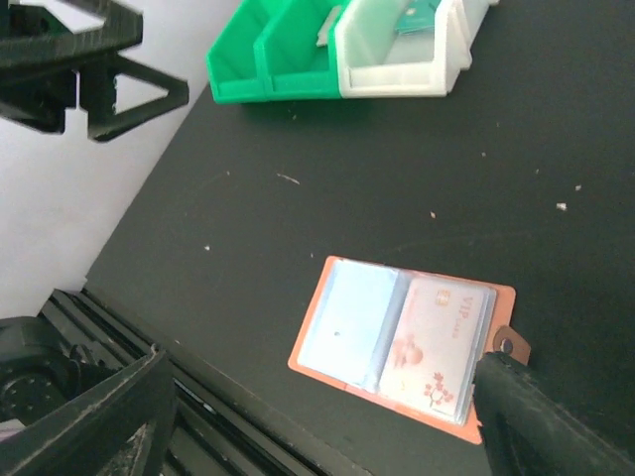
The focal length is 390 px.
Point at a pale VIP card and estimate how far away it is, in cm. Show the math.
Pixel: (431, 357)
Edges: (418, 410), (458, 281)
Size in the image = √((458 − 418)² + (410 − 281)²) = 135 px
Actual size ≈ 9.3 cm
Depth = focal length × actual size ÷ size in the image = 390 × 9.3 ÷ 135 = 26.9 cm
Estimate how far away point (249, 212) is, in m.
0.457
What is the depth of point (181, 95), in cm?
27.4
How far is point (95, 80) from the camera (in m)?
0.269
